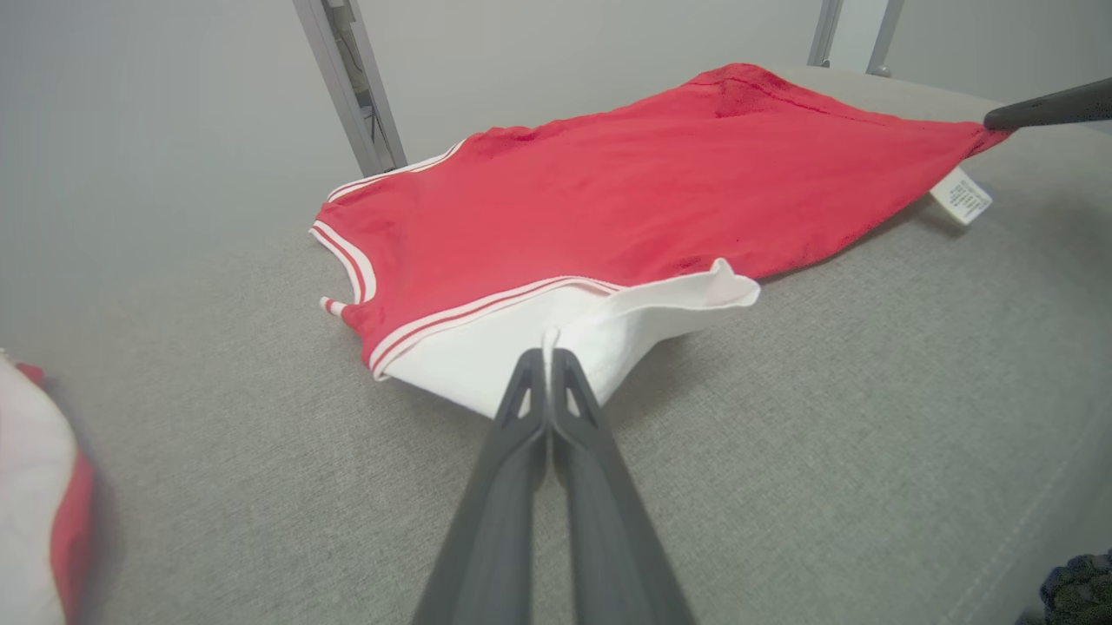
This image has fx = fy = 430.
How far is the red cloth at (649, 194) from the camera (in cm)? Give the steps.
Physical size ≈ 40.9 cm
Edges: (371, 264), (940, 122)
Size in the image = √((940 − 371)² + (264 − 122)²) = 586 px
Distance from the camera = focal length × physical size ÷ size in the image = 430 × 40.9 ÷ 586 = 30.0 cm
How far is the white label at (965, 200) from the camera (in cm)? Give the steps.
Physical size ≈ 2.9 cm
Edges: (943, 178), (978, 213)
Size in the image = √((978 − 943)² + (213 − 178)²) = 49 px
Distance from the camera = focal length × physical size ÷ size in the image = 430 × 2.9 ÷ 49 = 25.4 cm
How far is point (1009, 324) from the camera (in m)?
0.206
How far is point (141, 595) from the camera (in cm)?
14.6
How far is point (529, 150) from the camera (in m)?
0.373
